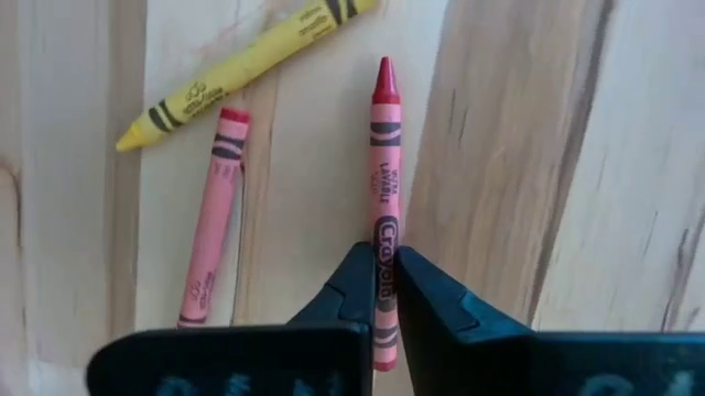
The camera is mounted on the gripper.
Measured from the camera, pixel <267, 175> is 0.101 m away.
Pixel <110, 183> sits 0.106 m from the camera.
Relative to the camera, pixel <258, 176> sits at a depth of 0.102 m.
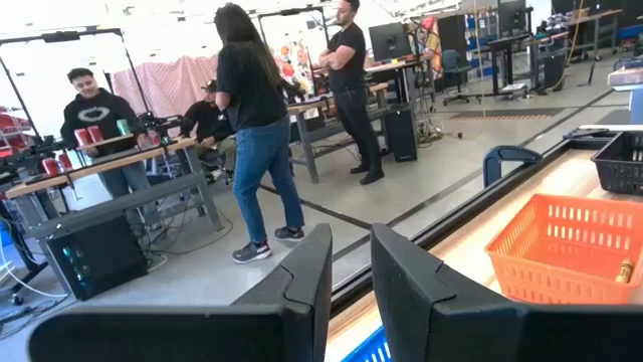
Measured from the camera, pixel <482, 44> is 4.405 m away.
Pixel <55, 21> sits 2.980 m from the camera.
Relative to the camera, pixel <233, 252> sits at a depth of 2.325 m.
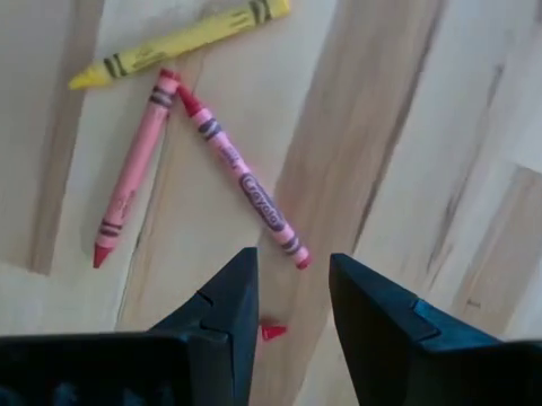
Measured from the camera, pixel <101, 128> is 0.154 m away.
Pixel <237, 182> sits 0.159 m from the camera.
Relative to the camera, pixel <338, 34> sits at a depth of 0.148 m.
